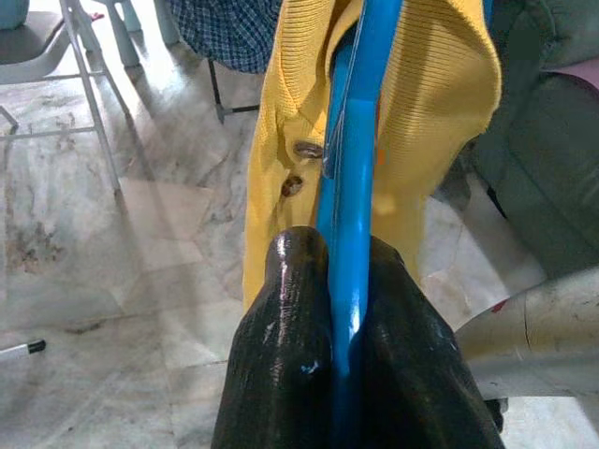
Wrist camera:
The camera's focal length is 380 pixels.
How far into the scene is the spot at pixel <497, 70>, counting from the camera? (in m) Estimated at 0.097 m.
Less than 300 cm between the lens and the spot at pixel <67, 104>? yes
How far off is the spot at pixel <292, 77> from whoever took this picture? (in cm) Maybe 12.3 cm.
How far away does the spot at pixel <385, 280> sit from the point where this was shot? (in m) 0.070 m from the camera.
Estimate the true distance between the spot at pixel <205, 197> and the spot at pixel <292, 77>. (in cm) About 106.4 cm apart.
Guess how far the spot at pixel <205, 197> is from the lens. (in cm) It's roughly 114.7 cm from the lens.
